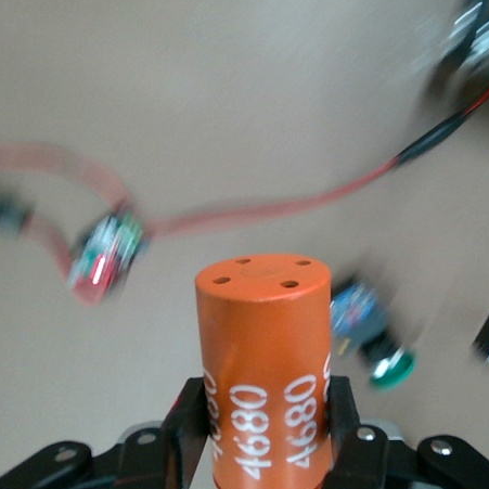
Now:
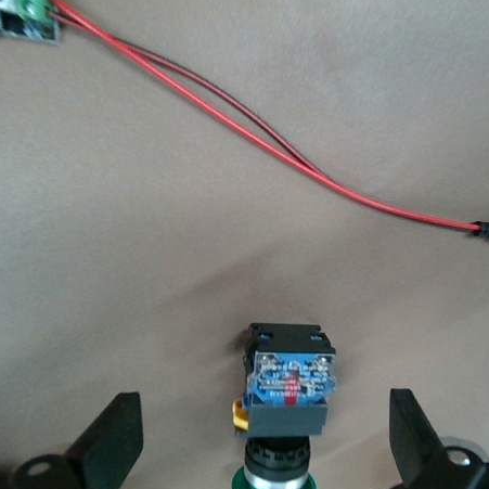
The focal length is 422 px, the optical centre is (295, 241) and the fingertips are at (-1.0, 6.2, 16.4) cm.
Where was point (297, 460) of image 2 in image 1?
[387, 344]
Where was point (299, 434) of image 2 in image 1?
[375, 331]
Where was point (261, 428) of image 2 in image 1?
[359, 340]
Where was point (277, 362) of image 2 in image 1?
[338, 304]
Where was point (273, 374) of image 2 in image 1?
[340, 310]
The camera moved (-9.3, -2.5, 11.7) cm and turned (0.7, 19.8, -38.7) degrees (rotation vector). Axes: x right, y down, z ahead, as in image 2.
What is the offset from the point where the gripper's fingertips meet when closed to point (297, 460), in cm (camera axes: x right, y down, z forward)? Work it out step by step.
In image 1: (387, 344)
Lens distortion: small
Corrected for the turn = (387, 344) rotated by (-0.7, -19.8, 38.7) degrees = (162, 338)
Disparity in x = 162 - 297 = -135 px
Pixels from centre = 162 - 295 = -133 px
Depth = (focal length × move right - pixels from centre × move ahead) / disparity = (422 × (-9.3) - (-133) × 11.7) / (-135) = (-3924.6 - (-1556.1)) / (-135) = -2368.5 / (-135) = 17.5 cm
Right of the camera = (x - centre x) × depth / focal length = (297 - 295) × 17.5 / 422 = 0.1 cm
Down from the camera = (y - centre y) × depth / focal length = (460 - 241) × 17.5 / 422 = 9.1 cm
From the fingertips = (right, down, depth) - fingertips = (0.1, 9.1, 17.5) - (-1.0, 6.2, 16.4) = (1.1, 2.9, 1.1) cm
Between the fingers? no
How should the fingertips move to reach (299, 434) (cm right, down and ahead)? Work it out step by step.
In image 1: (375, 331)
Lens distortion: small
Corrected for the turn = (375, 331) rotated by (-0.7, -19.8, 38.7) degrees = (161, 320)
Disparity in x = 161 - 299 = -138 px
Pixels from centre = 161 - 295 = -134 px
Depth = (focal length × move right - pixels from centre × move ahead) / disparity = (422 × (-9.3) - (-134) × 11.7) / (-138) = (-3924.6 - (-1567.8)) / (-138) = -2356.8 / (-138) = 17.1 cm
Right of the camera = (x - centre x) × depth / focal length = (299 - 295) × 17.1 / 422 = 0.2 cm
Down from the camera = (y - centre y) × depth / focal length = (434 - 241) × 17.1 / 422 = 7.8 cm
From the fingertips = (right, down, depth) - fingertips = (0.2, 7.8, 17.1) - (-1.0, 6.2, 16.4) = (1.2, 1.6, 0.7) cm
Between the fingers? maybe
